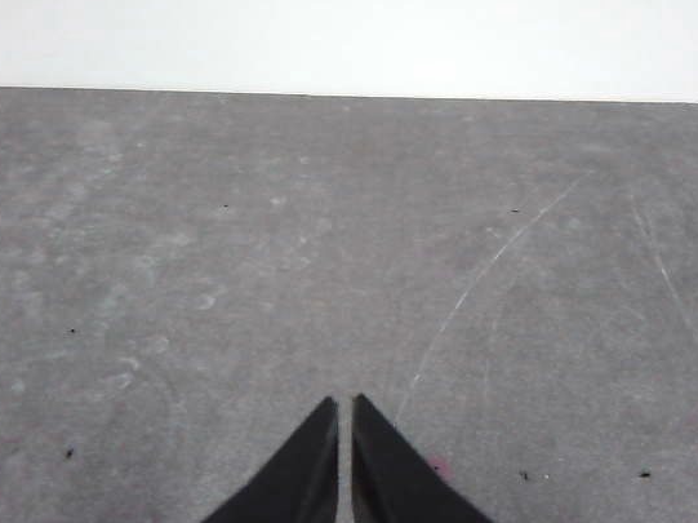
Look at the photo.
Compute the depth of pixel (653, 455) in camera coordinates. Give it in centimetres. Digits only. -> 26.3
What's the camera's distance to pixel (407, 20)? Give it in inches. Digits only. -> 25.2
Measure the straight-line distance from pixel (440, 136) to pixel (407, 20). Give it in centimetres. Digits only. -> 14.7
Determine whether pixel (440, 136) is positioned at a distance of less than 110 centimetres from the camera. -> yes
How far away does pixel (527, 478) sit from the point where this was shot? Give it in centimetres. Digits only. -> 24.9
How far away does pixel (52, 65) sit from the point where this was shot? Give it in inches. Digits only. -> 26.2
